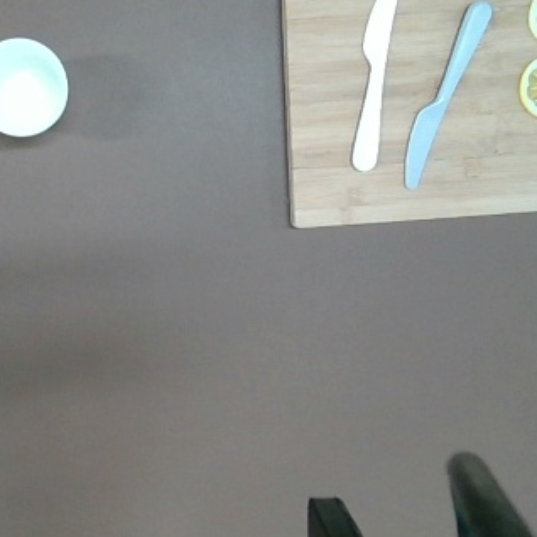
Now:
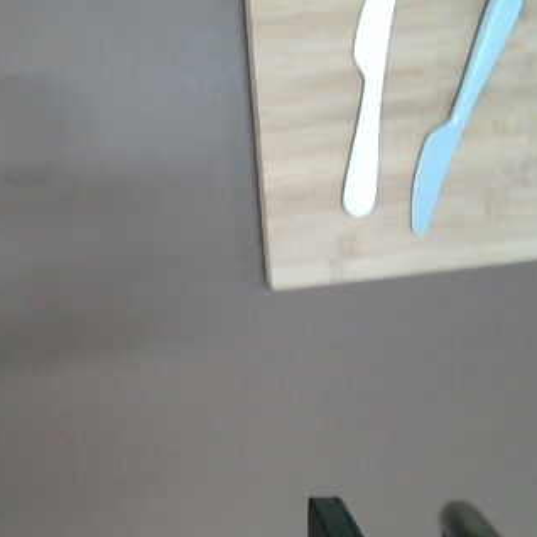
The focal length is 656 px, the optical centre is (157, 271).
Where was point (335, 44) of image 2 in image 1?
[349, 40]
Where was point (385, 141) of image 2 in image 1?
[386, 114]
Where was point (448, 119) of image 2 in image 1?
[434, 99]
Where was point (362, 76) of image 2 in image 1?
[369, 65]
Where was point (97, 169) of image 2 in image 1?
[164, 129]
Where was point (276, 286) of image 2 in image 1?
[298, 225]
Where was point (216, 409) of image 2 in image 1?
[247, 325]
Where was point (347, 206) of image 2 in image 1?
[355, 164]
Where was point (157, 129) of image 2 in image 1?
[211, 99]
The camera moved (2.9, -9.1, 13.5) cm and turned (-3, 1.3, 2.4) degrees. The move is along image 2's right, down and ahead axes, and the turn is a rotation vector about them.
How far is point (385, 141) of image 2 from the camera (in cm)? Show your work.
In image 1: (386, 114)
Lens distortion: small
With the camera's turn undone = (386, 114) rotated by (3, -1.3, -2.4) degrees = (365, 69)
Shift in y = 69 - 141 = -72 px
Pixels from centre = 69 - 271 = -202 px
Depth = (focal length × move down - pixels from centre × move ahead) / shift = (656 × (-9.1) - (-202) × 13.5) / (-72) = (-5969.6 - (-2727)) / (-72) = -3242.6 / (-72) = 45.0 cm
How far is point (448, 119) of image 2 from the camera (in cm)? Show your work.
In image 1: (434, 99)
Lens distortion: small
With the camera's turn undone = (434, 99) rotated by (3, -1.3, -2.4) degrees = (413, 52)
Shift in y = 52 - 119 = -67 px
Pixels from centre = 52 - 271 = -219 px
Depth = (focal length × move down - pixels from centre × move ahead) / shift = (656 × (-9.1) - (-219) × 13.5) / (-67) = (-5969.6 - (-2956.5)) / (-67) = -3013.1 / (-67) = 45.0 cm
